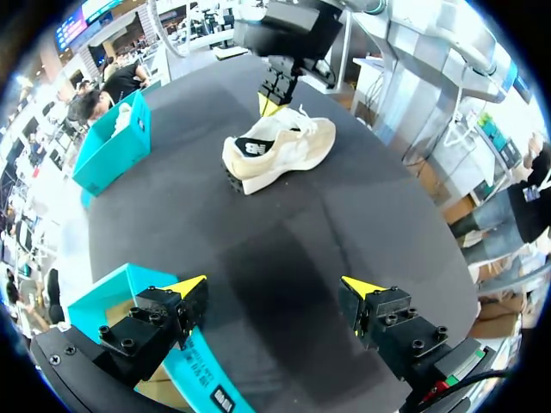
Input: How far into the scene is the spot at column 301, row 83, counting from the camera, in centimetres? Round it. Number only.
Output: 60
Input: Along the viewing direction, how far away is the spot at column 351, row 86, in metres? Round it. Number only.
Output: 1.80
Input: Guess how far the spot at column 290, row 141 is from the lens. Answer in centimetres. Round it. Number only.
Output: 34
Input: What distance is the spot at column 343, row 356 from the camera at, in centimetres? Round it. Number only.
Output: 24
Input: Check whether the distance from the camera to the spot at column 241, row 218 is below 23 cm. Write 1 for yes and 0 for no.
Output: 0
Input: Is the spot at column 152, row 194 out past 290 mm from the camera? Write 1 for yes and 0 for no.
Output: 1
